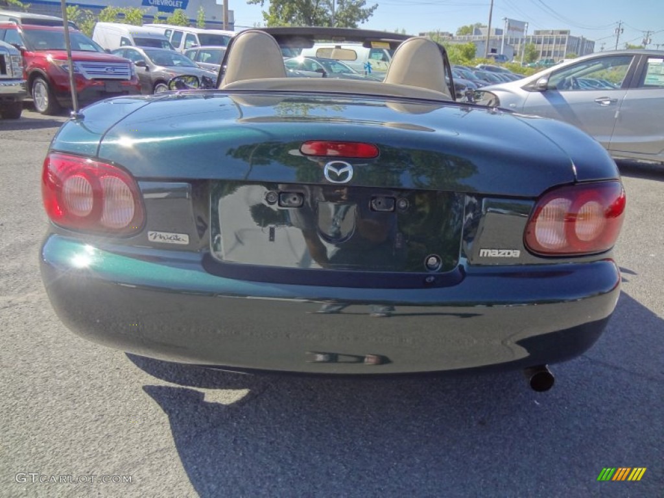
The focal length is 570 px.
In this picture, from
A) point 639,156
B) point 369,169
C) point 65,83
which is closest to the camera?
point 369,169

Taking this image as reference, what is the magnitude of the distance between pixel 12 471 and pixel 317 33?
9.75 feet

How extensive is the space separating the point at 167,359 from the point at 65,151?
0.82 metres

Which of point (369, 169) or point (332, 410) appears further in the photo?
point (332, 410)

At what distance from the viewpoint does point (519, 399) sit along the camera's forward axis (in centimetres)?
261

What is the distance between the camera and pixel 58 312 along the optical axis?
6.68 feet

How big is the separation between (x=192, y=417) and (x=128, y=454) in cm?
32

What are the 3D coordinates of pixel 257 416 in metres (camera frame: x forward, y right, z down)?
(2.41, -0.31, 0.71)

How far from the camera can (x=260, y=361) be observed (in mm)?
1912

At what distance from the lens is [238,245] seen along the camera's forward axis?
74.7 inches

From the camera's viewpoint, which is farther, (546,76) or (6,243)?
(546,76)

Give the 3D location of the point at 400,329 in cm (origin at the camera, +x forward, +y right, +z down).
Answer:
(184, 22, 26)

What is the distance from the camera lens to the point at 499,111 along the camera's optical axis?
282cm

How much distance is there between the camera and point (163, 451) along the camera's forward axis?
217 cm

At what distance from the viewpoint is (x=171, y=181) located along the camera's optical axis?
1877 mm

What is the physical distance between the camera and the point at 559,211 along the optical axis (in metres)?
1.95

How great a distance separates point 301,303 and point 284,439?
75 centimetres

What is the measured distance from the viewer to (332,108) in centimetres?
229

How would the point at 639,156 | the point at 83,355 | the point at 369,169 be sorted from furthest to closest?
the point at 639,156
the point at 83,355
the point at 369,169

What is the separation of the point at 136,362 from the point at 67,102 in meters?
11.4

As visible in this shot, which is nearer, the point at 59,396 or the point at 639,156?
the point at 59,396

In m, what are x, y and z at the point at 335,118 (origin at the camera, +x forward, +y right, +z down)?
(2.04, 0.01, -0.47)

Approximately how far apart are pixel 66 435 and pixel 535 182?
1.99 metres
